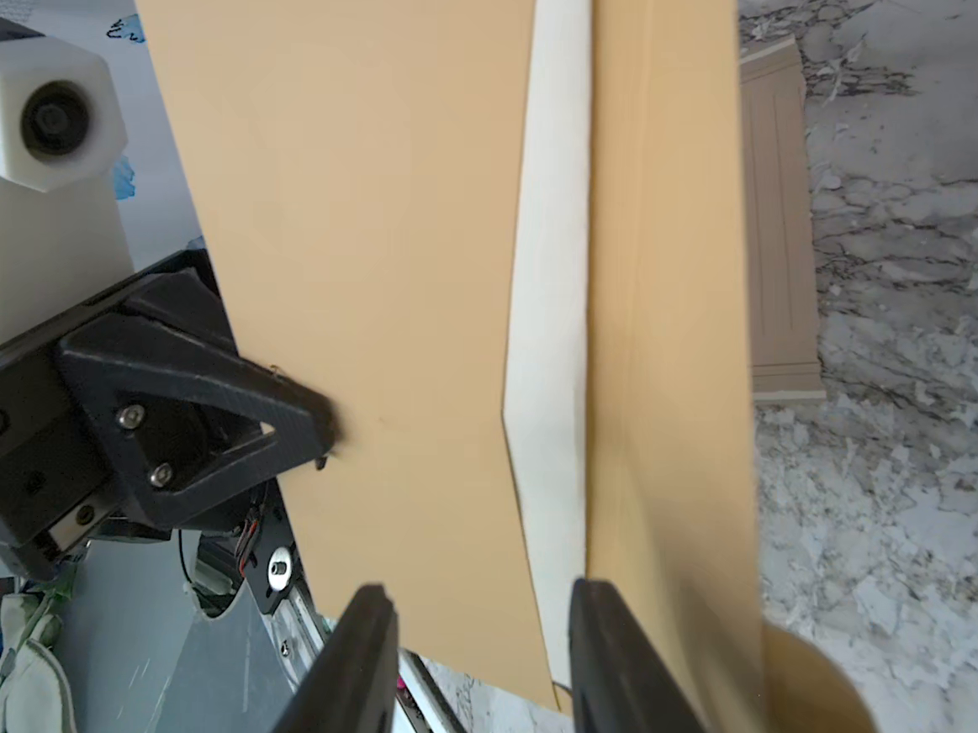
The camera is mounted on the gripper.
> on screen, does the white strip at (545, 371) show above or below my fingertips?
above
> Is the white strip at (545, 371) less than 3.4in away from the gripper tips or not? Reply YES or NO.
YES
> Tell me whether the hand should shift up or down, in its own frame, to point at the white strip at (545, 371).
up
